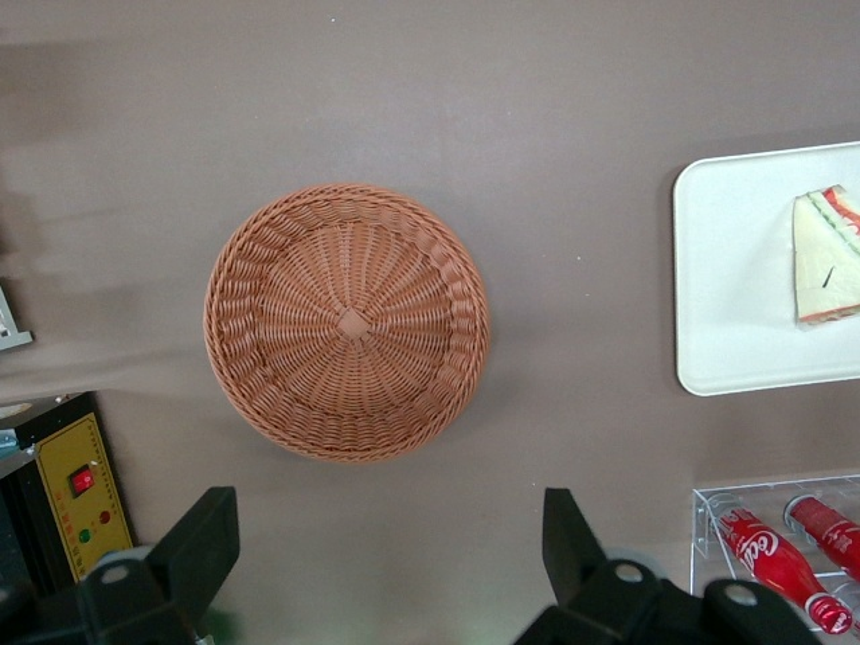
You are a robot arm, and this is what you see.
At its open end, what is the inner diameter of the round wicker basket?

approx. 11 inches

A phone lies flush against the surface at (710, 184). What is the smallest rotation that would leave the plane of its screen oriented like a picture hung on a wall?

approx. 89°

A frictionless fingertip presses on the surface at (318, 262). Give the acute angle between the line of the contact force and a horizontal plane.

approx. 89°

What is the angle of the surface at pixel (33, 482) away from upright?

approx. 0°

